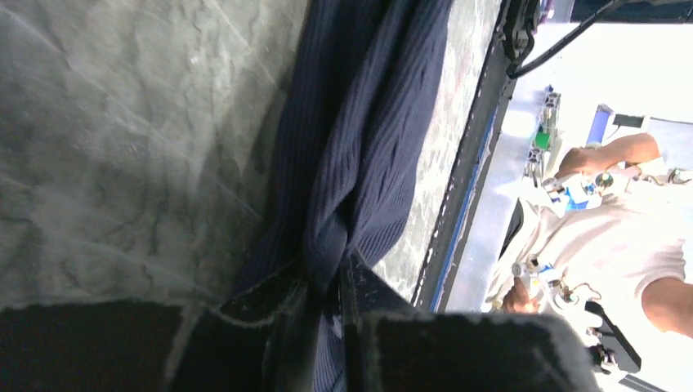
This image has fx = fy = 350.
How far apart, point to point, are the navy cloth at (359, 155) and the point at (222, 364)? around 9.2 cm
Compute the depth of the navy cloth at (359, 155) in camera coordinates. around 11.8 cm
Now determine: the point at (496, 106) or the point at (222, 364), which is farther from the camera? the point at (496, 106)
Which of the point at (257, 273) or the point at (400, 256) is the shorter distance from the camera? the point at (257, 273)
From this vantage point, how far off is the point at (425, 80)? around 13.1 cm
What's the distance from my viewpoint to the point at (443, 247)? around 33.4 cm
